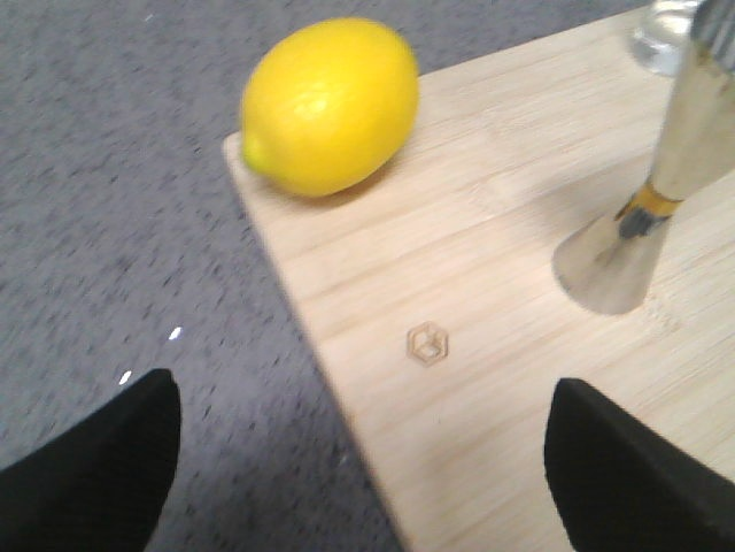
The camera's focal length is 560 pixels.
the spot at pixel [389, 90]-the spot at pixel [52, 189] closer to camera: spot at pixel [389, 90]
sensor-to-spot at pixel [508, 245] distance (inches): 9.9
depth at the spot at pixel [425, 446] (inches): 7.9
the spot at pixel [129, 91] depth estimate (inches): 12.6
the spot at pixel [138, 22] depth value (inches): 13.9
distance from camera to the spot at pixel [288, 415] (inches): 8.8
